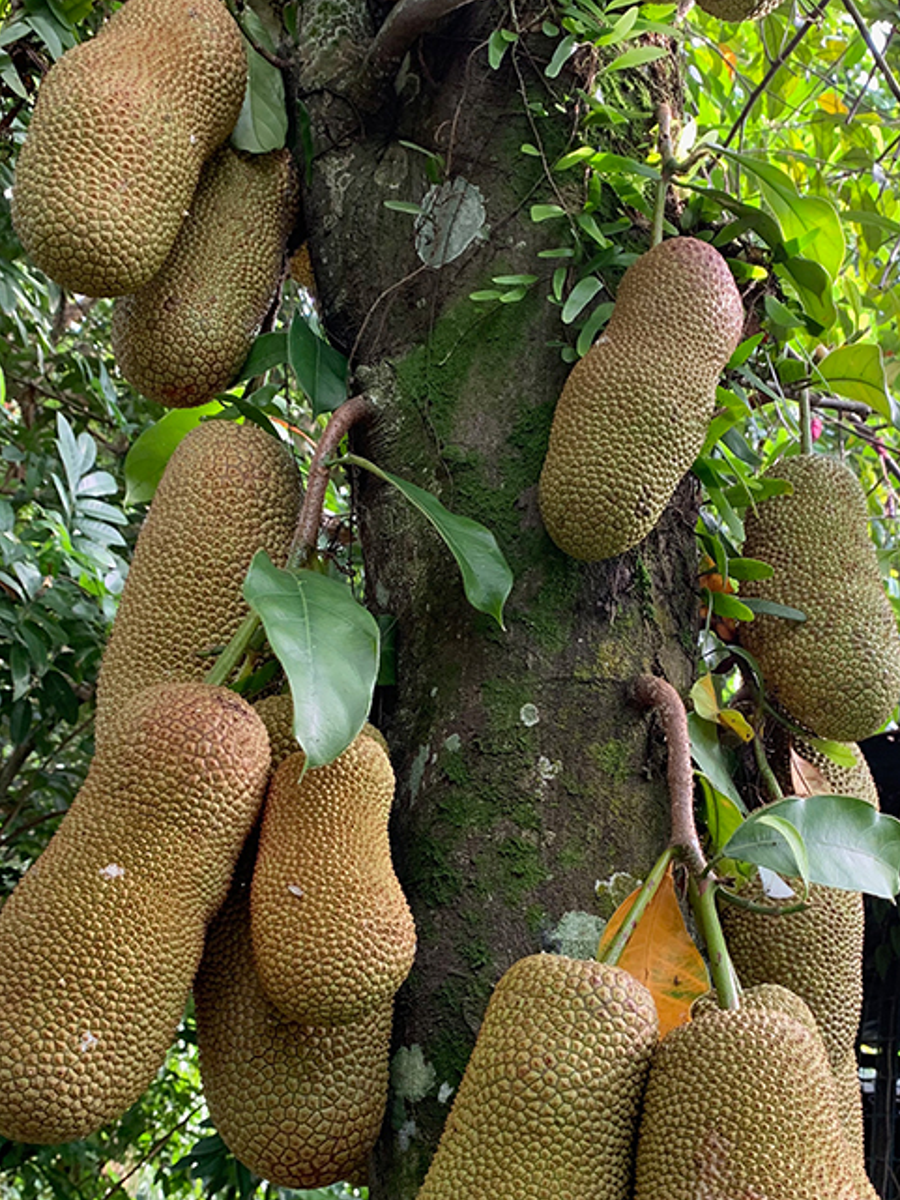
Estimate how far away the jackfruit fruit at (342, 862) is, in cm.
74.9
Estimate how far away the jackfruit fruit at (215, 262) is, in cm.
104.2
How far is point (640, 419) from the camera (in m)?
0.854
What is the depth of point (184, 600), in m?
0.957
